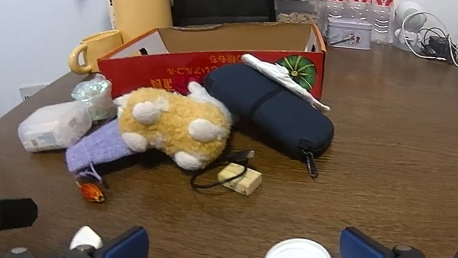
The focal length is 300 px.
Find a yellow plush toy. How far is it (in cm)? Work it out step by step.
Location: (172, 127)
Edge pixels: (171, 91), (180, 167)
Size in pixels = sqrt((180 - 171)^2 + (167 - 91)^2) = 77 px
True size: about 6.8 cm
Depth = focal length * true size / size in pixels = 300 * 6.8 / 77 = 26.5 cm
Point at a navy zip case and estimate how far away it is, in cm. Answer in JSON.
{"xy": [272, 111], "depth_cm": 28.2}
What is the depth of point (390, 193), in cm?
24.1
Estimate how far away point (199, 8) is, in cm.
69.6
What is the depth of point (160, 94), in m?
0.251
